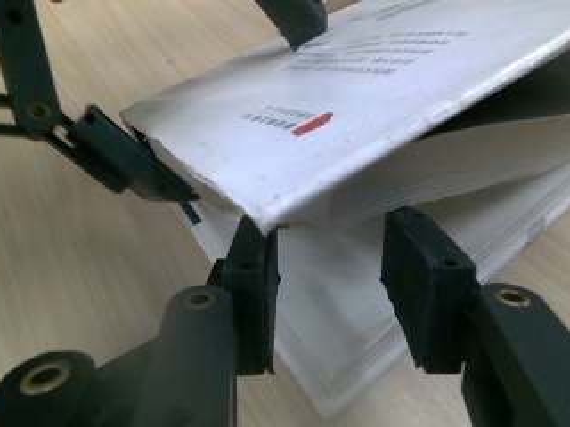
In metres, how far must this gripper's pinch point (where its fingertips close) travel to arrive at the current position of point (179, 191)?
0.06

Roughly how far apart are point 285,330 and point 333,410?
33mm

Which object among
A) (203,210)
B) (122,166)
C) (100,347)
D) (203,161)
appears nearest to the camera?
(203,161)

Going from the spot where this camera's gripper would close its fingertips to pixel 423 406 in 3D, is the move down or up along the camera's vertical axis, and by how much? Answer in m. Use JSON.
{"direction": "down", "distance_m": 0.061}

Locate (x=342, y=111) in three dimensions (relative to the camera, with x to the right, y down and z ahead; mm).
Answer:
(12, -20, 76)

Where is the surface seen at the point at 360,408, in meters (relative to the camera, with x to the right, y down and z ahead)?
(0.025, 0.065, 0.128)

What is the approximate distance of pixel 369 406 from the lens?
0.13 metres

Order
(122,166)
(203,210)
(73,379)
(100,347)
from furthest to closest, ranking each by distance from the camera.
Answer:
(203,210) > (100,347) > (122,166) > (73,379)

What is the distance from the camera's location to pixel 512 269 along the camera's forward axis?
163mm

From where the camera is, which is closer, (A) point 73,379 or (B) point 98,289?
(A) point 73,379

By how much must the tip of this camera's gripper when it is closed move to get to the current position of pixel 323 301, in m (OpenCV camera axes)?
(0.003, 0.026, 0.040)

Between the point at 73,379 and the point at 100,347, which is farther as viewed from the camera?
the point at 100,347

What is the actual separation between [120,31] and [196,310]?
278 millimetres

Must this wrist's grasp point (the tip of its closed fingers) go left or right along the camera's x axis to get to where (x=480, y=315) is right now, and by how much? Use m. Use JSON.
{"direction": "right", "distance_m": 0.022}

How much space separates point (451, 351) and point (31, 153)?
230 millimetres

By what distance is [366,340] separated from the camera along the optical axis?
13.8cm

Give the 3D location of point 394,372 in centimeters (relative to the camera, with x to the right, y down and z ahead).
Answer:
(3.9, 5.7, 13.7)

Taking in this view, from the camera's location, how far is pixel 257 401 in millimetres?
141

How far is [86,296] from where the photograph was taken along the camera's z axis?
16.7 cm

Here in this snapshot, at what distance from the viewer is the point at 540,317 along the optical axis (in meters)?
0.06

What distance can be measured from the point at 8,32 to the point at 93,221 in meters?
0.10

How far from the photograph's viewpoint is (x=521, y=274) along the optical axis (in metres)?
0.16

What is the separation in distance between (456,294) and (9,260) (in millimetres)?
190

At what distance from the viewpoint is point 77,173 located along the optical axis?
0.20m

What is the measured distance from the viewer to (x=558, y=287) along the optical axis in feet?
0.52

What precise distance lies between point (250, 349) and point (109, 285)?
0.12 meters

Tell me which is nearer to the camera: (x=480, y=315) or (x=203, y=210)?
(x=480, y=315)
